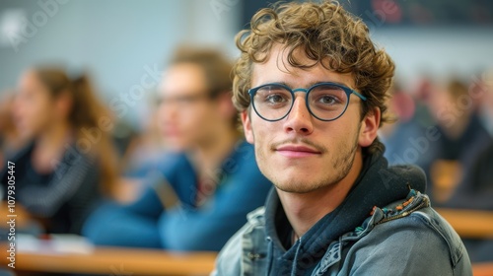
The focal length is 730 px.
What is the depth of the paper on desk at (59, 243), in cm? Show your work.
Edges: (15, 244), (94, 246)
Actual size ≈ 31.3 cm
Size in the image = √((94 - 15)² + (246 - 244)²) = 79 px
Depth = focal length · actual size / size in the image = 730 · 31.3 / 79 = 289.2 cm
